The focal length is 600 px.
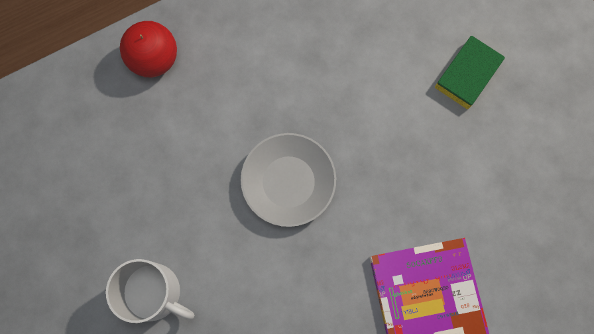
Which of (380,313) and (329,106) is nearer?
(380,313)

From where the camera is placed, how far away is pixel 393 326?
84.7cm

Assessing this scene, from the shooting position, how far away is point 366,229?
894 millimetres

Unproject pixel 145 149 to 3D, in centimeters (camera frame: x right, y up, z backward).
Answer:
(-23.0, 2.7, -91.9)

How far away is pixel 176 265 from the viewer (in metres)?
0.881

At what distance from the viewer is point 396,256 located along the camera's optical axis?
0.868 m

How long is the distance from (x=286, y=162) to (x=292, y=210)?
0.245ft

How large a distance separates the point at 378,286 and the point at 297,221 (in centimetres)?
14.8

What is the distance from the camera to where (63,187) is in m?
0.905

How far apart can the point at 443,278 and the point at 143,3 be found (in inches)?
51.21

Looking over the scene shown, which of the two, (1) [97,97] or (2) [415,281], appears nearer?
(2) [415,281]

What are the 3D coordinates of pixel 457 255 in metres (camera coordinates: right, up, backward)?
(0.231, -0.127, -0.869)

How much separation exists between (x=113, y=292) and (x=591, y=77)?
785 mm

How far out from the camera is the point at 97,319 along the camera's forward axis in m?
0.863

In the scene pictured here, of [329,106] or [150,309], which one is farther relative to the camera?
[329,106]

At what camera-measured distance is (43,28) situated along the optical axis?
1.762 meters

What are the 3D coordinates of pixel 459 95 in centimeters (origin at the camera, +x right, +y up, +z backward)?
(24.6, 10.9, -91.5)

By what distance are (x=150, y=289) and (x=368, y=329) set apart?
1.041 feet

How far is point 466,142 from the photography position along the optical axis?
92.4 centimetres

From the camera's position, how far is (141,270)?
875 millimetres

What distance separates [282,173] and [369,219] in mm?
147
